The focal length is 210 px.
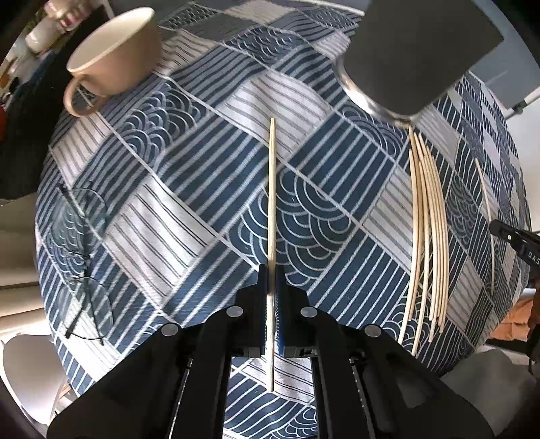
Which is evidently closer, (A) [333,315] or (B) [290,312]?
(B) [290,312]

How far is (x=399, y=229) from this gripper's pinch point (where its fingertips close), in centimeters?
10.1

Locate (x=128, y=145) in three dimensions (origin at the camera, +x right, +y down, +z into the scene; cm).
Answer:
(-10.2, -5.5, 11.9)

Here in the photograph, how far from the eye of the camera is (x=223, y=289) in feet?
0.38

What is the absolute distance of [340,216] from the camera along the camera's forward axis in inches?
5.04

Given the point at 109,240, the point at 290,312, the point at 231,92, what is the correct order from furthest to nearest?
the point at 231,92, the point at 109,240, the point at 290,312

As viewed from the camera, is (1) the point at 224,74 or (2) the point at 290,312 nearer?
(2) the point at 290,312

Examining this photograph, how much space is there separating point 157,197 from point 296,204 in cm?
8.7

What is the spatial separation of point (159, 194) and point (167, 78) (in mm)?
104

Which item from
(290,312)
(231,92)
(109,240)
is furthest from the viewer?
(231,92)

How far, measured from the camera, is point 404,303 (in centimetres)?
12.5

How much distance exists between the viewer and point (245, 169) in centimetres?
12.5

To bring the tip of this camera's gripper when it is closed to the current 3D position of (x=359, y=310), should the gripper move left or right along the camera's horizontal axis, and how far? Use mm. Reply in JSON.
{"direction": "right", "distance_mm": 61}

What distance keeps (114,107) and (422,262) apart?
0.29 m

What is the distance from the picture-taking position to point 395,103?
139 millimetres

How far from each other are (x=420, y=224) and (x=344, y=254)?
3.02 inches

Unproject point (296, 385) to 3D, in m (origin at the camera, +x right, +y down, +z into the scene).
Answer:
(0.019, 0.113, 0.109)

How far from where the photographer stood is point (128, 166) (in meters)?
0.12

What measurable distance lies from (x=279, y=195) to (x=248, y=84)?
0.09m

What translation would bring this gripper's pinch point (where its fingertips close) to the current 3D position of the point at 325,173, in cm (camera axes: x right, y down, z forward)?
(3.8, -6.6, 0.0)

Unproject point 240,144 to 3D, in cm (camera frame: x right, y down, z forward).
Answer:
(-1.9, -4.9, 12.7)

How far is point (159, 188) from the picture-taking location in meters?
0.12

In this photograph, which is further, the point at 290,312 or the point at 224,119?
the point at 224,119

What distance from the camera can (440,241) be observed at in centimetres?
13.6

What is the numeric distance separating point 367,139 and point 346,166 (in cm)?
3.4

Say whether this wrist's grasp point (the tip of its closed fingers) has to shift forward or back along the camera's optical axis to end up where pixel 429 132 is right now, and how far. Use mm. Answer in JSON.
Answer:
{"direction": "forward", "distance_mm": 21}

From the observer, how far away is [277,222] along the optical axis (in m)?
0.12
